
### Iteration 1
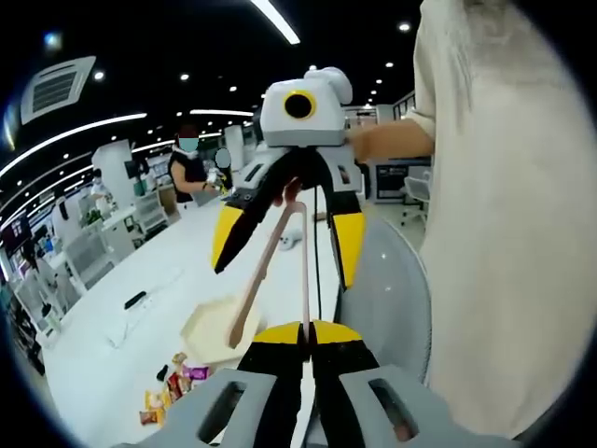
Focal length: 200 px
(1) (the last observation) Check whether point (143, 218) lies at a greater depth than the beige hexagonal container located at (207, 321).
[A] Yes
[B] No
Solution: A
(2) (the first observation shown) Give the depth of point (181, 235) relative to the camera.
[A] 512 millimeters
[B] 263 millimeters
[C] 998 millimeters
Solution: C

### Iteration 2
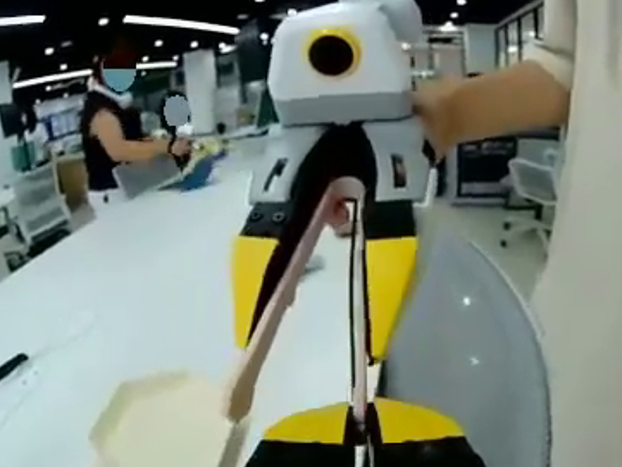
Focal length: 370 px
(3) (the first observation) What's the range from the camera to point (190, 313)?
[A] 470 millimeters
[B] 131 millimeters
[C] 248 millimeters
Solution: A

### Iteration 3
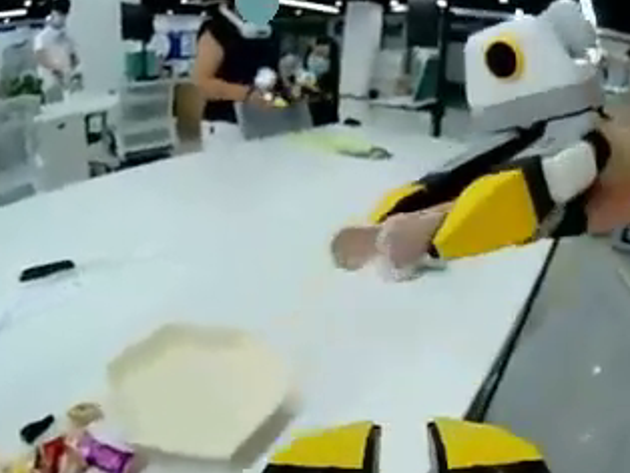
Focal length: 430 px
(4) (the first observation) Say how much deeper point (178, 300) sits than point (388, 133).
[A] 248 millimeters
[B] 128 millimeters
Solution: A
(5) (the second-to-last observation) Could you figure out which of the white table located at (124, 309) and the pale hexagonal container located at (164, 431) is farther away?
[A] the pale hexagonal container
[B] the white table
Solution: B
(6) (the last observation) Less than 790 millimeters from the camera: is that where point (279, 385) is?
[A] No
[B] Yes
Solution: B
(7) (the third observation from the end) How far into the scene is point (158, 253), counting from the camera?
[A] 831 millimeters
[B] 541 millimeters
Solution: A
